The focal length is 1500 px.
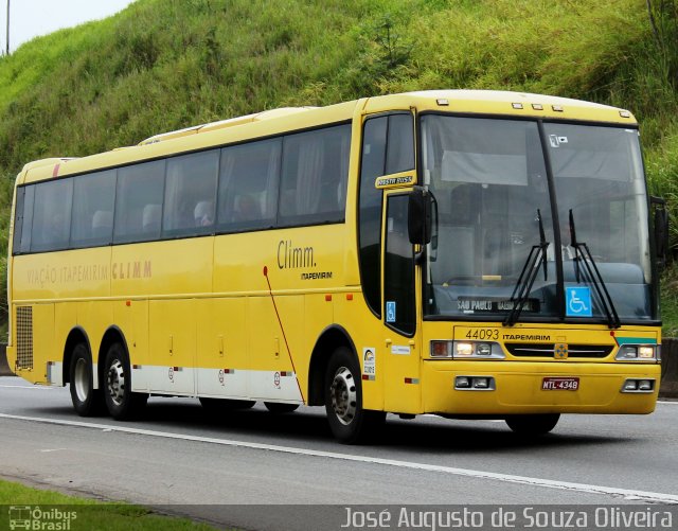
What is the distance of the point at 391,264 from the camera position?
48.9ft

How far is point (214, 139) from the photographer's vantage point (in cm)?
1909

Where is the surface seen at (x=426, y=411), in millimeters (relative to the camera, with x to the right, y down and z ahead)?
(828, 1386, 14172)

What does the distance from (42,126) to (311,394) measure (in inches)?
1642

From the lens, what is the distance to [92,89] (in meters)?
56.1

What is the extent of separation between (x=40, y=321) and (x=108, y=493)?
486 inches

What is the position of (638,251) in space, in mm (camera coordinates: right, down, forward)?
(3031, -139, 15141)

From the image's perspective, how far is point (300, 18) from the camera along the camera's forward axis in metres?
52.9

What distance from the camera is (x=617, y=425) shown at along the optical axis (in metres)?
18.0

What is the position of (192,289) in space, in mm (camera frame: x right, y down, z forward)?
(-1887, 313, 19234)

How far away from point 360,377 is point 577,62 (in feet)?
63.2

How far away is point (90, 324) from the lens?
72.5 feet

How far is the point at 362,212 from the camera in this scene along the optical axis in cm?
1544

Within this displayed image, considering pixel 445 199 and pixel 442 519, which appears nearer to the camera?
pixel 442 519

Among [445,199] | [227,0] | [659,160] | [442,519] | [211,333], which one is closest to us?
[442,519]

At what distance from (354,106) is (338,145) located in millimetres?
504

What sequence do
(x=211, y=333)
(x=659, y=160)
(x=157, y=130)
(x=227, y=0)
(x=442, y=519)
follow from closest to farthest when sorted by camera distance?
(x=442, y=519)
(x=211, y=333)
(x=659, y=160)
(x=157, y=130)
(x=227, y=0)

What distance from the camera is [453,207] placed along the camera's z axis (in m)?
14.5

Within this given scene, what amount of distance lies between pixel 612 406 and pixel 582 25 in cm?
2075

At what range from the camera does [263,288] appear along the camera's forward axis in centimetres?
1750

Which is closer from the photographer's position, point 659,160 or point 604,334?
point 604,334

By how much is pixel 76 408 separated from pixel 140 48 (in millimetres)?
36706
